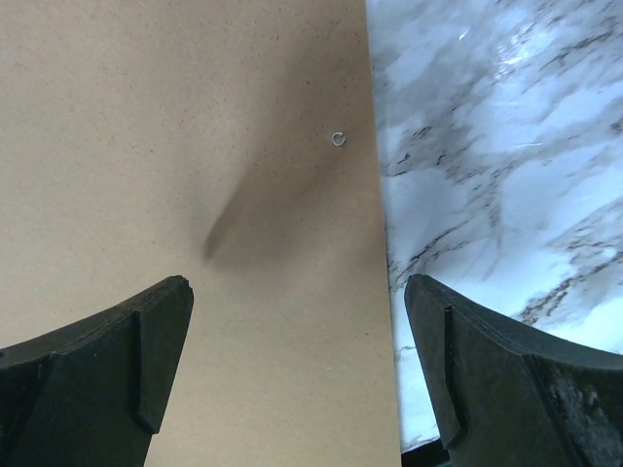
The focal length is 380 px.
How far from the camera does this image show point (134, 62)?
130 mm

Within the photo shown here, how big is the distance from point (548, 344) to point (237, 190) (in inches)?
4.45

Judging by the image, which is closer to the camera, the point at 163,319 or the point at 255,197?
the point at 163,319

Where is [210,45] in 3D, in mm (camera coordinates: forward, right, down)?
(123, -34, -62)

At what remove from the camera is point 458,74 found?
0.116 meters

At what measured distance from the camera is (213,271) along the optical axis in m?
0.172

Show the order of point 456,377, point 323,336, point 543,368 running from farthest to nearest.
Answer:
point 323,336, point 456,377, point 543,368

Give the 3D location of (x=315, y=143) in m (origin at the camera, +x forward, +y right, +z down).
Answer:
(0.134, 0.001, -0.032)

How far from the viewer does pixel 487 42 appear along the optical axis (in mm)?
111

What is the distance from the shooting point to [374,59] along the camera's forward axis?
0.118 metres

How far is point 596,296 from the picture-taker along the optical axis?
0.484ft

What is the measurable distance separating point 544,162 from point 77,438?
14.9 cm

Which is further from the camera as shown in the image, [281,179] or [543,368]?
[281,179]

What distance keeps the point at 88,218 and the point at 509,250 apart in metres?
0.176

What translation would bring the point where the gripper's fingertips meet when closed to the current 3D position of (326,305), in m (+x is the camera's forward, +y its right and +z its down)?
(0.022, 0.012, 0.011)

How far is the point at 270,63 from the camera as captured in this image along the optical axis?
12.3 centimetres

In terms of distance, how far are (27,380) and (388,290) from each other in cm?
12.6

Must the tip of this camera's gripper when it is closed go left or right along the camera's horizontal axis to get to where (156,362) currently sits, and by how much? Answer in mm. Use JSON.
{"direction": "left", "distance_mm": 42}

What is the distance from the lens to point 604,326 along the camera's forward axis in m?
0.155

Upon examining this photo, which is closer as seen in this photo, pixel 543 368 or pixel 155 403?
pixel 543 368

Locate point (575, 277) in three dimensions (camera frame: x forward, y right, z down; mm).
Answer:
(144, 100, 16)

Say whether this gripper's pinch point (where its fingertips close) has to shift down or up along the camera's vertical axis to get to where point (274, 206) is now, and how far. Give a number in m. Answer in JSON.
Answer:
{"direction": "up", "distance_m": 0.031}

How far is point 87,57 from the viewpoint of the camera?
0.132 metres

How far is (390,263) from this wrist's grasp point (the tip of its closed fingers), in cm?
3.8

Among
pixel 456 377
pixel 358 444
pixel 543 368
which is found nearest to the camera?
pixel 543 368

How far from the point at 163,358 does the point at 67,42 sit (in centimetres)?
11.3

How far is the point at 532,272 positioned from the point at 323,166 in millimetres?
90
